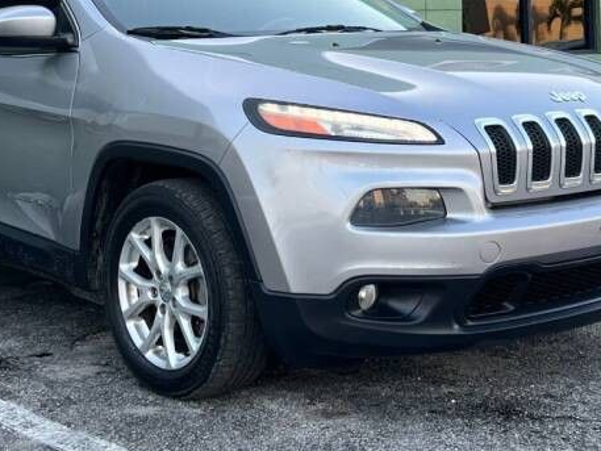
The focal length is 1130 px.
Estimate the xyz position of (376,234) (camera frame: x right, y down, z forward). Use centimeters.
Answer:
(23, 3, 339)

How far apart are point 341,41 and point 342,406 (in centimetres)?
137

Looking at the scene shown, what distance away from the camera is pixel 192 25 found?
14.0 ft

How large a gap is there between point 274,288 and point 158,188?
60 cm

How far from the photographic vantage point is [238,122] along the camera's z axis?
11.7 feet

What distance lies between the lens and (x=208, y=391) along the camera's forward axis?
3.82m

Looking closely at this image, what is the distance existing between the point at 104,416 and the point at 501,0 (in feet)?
31.4

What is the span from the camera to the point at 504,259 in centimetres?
345

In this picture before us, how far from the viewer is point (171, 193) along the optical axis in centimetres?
376

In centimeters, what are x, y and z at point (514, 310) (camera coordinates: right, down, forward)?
(68, 27, 362)

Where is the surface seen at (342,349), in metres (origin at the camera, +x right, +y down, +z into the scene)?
(0.13, 0.38, 3.53)

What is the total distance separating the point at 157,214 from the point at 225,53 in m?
0.61

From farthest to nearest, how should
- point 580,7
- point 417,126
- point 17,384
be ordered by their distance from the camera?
point 580,7 → point 17,384 → point 417,126

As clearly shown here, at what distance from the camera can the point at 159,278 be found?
389 centimetres

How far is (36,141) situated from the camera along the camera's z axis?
14.3 feet

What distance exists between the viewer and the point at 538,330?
363 cm

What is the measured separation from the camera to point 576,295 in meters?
3.76

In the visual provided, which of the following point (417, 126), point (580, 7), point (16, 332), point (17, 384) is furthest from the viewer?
point (580, 7)

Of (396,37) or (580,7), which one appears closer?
(396,37)

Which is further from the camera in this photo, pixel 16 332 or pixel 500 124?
pixel 16 332

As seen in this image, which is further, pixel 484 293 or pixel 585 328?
pixel 585 328

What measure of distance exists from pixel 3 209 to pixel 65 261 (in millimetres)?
486

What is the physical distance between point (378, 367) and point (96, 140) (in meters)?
1.35
